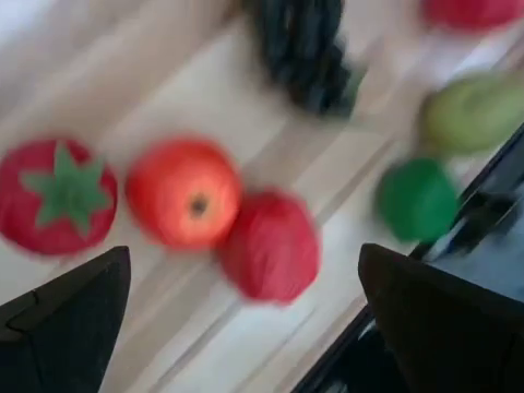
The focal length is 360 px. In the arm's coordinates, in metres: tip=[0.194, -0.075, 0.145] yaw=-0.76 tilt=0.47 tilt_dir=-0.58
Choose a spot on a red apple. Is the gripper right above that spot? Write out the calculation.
Red apple: pixel (185, 193)
Going straight down, the gripper lands at: (142, 186)
Gap right in the picture: about 0.020 m
Gap up in the picture: about -0.003 m
Picture right, in the arm's axes = (cos(yaw), sin(yaw)) = (cos(-0.76), sin(-0.76)) = (0.725, -0.689)
Picture up, in the arm's axes = (-sin(yaw), cos(yaw)) = (0.689, 0.725)
Move = gap right * picture right + gap up * picture up = 0.020 * (0.725, -0.689) + (-0.003) * (0.689, 0.725) = (0.012, -0.016) m
Target = tip + move = (0.194, -0.075) + (0.012, -0.016) = (0.206, -0.091) m
Length of the move = sqrt(0.012^2 + (-0.016)^2) = 0.02000 m
Lined up (within 0.02 m)? 0.02000 >= 0.02, so no
